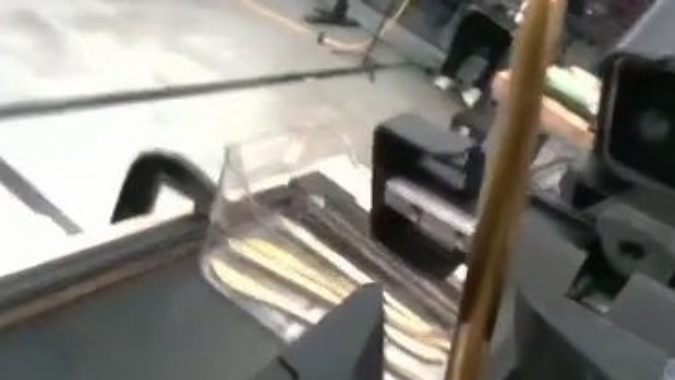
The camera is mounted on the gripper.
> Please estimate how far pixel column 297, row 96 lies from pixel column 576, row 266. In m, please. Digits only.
3.15
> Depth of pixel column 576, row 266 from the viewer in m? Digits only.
0.15
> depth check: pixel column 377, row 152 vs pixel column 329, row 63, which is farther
pixel column 329, row 63
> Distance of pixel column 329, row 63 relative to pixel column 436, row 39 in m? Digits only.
1.03
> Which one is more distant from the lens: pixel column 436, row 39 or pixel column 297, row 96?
pixel column 436, row 39
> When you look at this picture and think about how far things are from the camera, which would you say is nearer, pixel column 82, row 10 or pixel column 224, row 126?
pixel column 224, row 126
